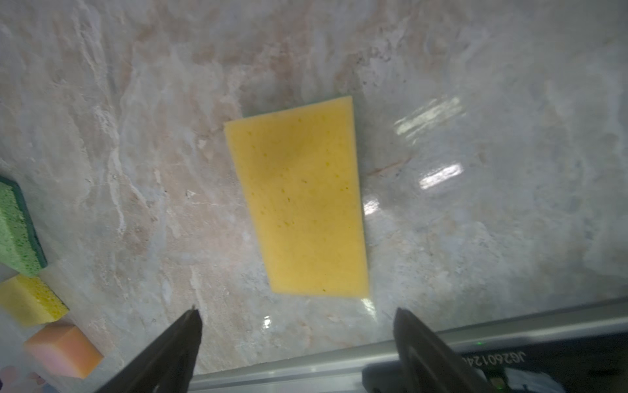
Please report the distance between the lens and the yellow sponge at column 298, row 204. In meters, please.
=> 0.131 m
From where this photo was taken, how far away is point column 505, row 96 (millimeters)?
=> 102 mm
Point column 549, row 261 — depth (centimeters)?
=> 12.5 cm
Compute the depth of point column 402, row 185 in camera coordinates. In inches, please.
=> 5.1 in
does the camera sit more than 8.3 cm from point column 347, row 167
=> yes
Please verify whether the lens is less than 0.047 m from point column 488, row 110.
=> no
